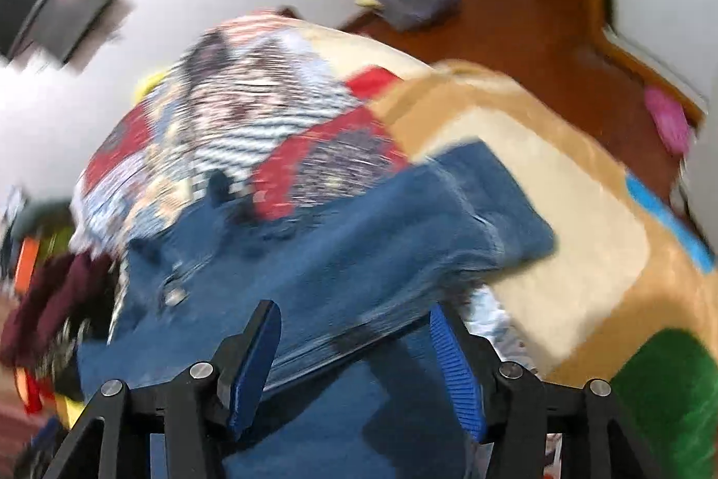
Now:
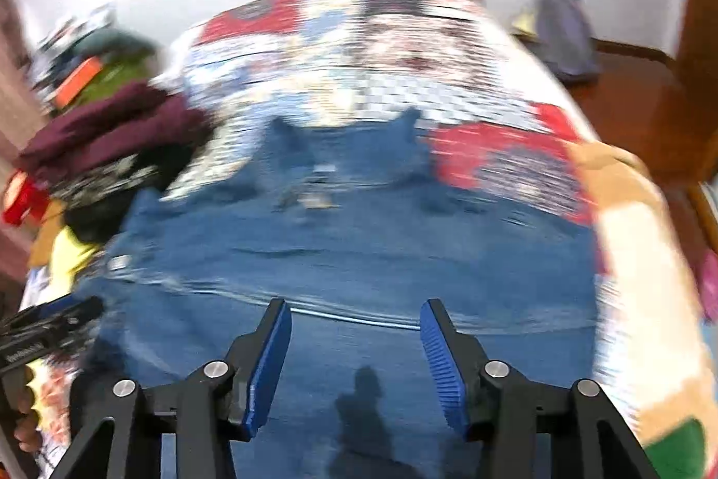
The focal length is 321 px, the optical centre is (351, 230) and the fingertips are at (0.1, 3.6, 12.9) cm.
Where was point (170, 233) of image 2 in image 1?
[103, 370]
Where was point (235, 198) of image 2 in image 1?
[136, 320]
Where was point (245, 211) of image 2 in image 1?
[142, 328]
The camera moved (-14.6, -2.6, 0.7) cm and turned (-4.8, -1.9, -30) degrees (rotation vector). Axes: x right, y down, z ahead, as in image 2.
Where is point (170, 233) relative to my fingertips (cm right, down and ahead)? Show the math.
Match in image 1: (103, 370)
Lens distortion: too large to triangulate
Estimated depth ≈ 30.2 cm
Right of the camera ≈ -19.2 cm
Down from the camera ≈ 0.3 cm
Offset = (right, down, depth) - fingertips = (-19.2, 0.3, 30.2) - (0.1, 3.6, 12.9) = (-19.3, -3.3, 17.3) cm
Between the fingers? no
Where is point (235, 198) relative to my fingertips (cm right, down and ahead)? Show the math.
Match in image 1: (136, 320)
Lens distortion: too large to triangulate
Estimated depth ≈ 32.8 cm
Right of the camera ≈ -12.4 cm
Down from the camera ≈ -3.5 cm
Offset = (right, down, depth) - fingertips = (-12.4, -3.5, 32.8) - (0.1, 3.6, 12.9) = (-12.5, -7.1, 19.9) cm
Between the fingers? no
